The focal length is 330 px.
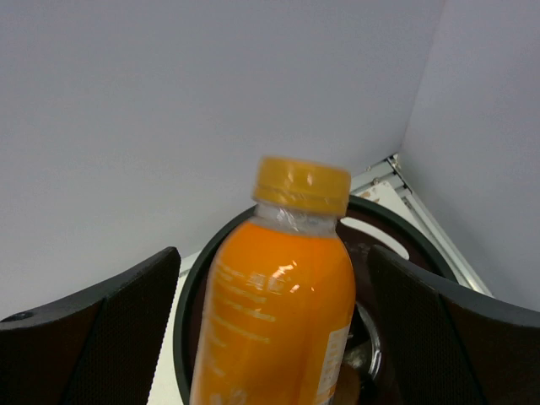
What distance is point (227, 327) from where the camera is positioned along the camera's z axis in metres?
0.12

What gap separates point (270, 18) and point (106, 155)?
0.20m

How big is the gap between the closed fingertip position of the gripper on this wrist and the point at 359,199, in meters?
0.12

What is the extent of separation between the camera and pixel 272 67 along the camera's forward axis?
0.33m

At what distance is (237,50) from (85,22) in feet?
0.39

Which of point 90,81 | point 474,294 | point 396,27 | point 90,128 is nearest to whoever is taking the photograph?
point 474,294

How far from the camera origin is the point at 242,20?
10.83 inches

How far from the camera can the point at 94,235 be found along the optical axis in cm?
41.0

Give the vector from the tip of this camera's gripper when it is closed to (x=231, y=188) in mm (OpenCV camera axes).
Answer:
(-60, -44, 299)

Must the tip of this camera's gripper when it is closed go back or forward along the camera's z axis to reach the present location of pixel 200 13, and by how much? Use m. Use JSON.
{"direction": "forward", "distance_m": 0.107}

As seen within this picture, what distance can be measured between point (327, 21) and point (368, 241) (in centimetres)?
20.8

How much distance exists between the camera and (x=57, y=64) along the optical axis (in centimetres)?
24.3

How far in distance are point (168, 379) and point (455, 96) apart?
1.695ft

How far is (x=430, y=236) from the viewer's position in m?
0.50

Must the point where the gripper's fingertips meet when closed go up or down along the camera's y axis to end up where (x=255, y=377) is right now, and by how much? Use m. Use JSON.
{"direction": "down", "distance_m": 0.040}

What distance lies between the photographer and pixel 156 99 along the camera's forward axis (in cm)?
30.0

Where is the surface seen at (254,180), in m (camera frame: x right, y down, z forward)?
(-0.031, -0.038, 0.456)

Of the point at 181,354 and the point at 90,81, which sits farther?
the point at 90,81

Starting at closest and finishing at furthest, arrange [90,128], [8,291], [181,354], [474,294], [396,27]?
[474,294] < [181,354] < [90,128] < [396,27] < [8,291]

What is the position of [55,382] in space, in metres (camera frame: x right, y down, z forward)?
(-0.045, 0.035, 0.066)

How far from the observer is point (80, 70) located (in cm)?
25.3

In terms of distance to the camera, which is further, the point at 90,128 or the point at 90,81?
the point at 90,128

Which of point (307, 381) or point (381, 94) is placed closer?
point (307, 381)

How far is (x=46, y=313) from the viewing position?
3.01 inches

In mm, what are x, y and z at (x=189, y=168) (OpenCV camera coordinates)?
(-102, -46, 386)

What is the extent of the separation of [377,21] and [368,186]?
0.27m

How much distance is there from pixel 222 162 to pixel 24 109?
19.7 cm
